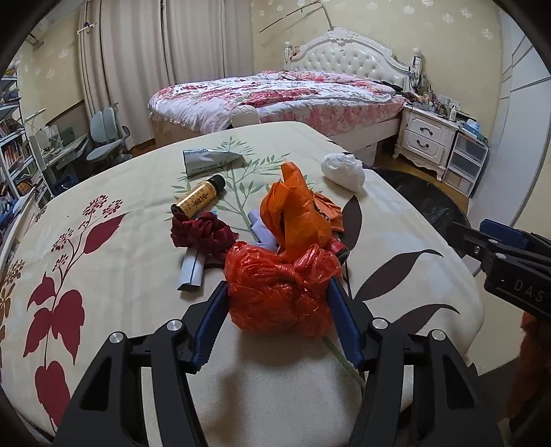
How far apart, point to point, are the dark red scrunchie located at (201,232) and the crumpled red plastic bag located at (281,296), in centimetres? 8.6 centimetres
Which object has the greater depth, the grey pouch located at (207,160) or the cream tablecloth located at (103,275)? the grey pouch
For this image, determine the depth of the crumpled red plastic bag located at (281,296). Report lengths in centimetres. 10.6 centimetres
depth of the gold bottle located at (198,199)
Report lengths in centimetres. 20.9 centimetres
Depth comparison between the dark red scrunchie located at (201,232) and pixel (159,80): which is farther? pixel (159,80)
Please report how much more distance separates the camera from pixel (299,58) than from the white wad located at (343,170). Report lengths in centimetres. 192.6 centimetres
